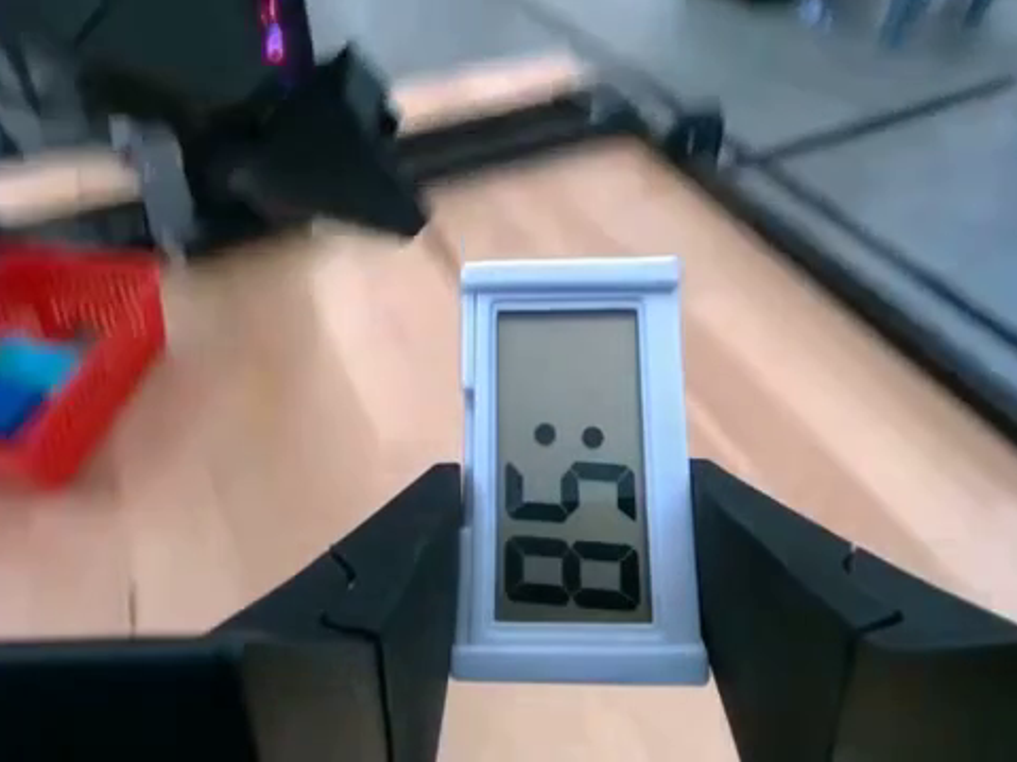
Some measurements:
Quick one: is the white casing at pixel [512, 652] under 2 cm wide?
no
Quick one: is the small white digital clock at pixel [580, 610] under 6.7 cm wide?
yes
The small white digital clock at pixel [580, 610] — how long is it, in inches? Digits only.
2.4
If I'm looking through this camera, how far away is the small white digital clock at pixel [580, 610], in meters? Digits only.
0.095
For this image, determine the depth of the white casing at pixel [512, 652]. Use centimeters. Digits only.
9.1
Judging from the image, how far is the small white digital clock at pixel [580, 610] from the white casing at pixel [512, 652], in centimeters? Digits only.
1.1
